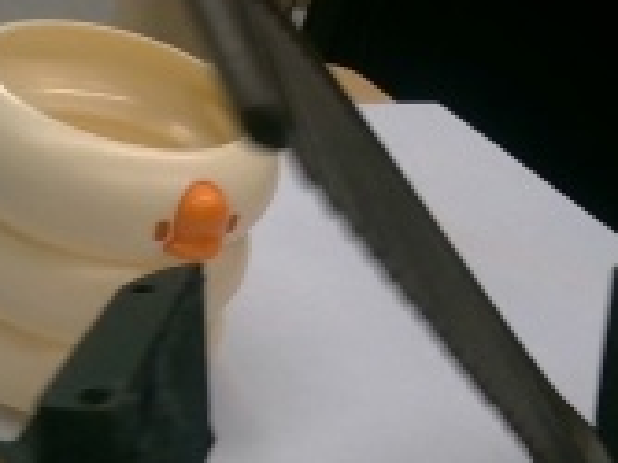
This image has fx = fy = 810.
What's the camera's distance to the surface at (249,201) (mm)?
233 millimeters.
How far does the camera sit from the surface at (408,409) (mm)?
319 millimeters.
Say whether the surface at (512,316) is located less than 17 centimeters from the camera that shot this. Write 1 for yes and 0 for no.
0
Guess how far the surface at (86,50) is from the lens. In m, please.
0.270 meters.
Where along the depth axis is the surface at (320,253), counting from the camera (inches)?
15.6 inches.
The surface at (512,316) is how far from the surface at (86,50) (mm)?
245 millimeters.
